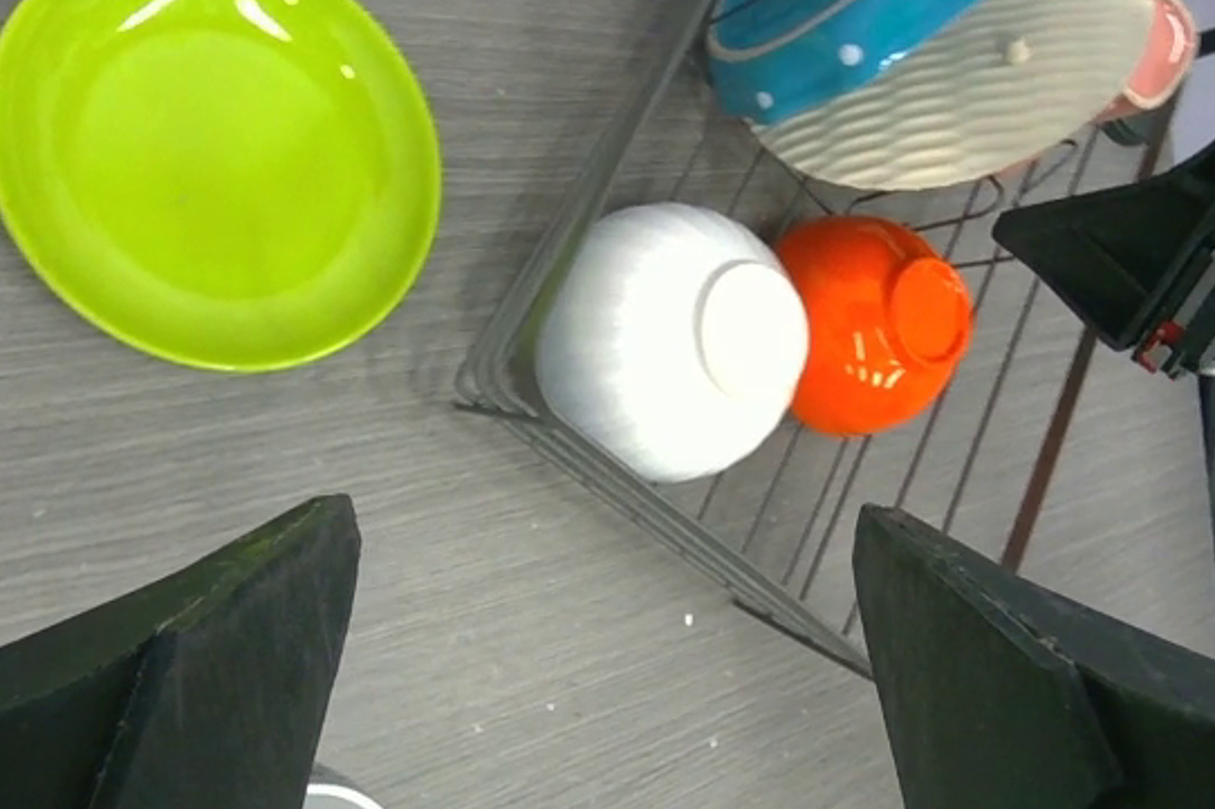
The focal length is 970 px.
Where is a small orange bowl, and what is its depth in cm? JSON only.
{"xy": [875, 323], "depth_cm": 42.9}
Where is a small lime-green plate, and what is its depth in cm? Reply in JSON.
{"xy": [211, 149], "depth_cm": 34.3}
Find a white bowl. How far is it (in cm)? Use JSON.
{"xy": [669, 339], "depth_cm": 35.9}
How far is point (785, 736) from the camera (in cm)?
49.1
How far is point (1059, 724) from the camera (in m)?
0.081
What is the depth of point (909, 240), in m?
0.452
